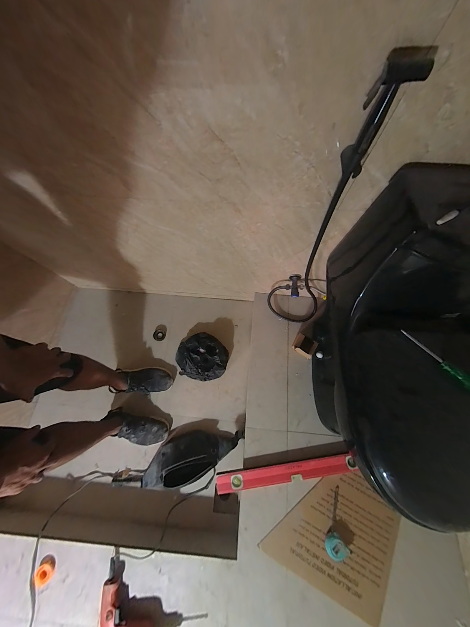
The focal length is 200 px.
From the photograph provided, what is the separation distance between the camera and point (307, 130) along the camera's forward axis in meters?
0.35

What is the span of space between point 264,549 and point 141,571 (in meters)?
0.42

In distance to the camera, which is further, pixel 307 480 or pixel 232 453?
pixel 232 453

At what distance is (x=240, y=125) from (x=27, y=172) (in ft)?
1.74

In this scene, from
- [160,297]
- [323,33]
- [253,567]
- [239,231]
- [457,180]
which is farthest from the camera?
[160,297]

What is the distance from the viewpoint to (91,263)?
878mm

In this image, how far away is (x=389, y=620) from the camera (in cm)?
72.3

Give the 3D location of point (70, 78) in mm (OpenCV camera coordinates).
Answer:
(-265, -379, 321)

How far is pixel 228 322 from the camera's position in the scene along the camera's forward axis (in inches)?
42.11

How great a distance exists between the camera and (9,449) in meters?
0.46

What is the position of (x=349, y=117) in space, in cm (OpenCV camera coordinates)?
(19.0, -32.7, 33.1)

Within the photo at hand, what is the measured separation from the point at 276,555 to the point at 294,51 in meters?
1.27

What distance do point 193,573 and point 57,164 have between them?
127.6 cm

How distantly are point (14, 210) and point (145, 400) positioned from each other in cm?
83.7

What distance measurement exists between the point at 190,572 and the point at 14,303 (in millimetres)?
1225

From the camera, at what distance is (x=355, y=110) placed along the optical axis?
321mm

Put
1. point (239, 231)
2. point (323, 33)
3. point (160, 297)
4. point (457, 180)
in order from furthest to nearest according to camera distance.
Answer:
point (160, 297) → point (239, 231) → point (457, 180) → point (323, 33)

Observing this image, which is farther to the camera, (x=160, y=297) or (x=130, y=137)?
(x=160, y=297)

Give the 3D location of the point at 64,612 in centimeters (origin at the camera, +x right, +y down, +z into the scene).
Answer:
(-55.2, 96.9, 67.7)

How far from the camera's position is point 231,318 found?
1.08 meters

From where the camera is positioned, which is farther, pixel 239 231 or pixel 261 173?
pixel 239 231

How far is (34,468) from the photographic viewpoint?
47.0cm

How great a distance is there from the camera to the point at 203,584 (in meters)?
0.69
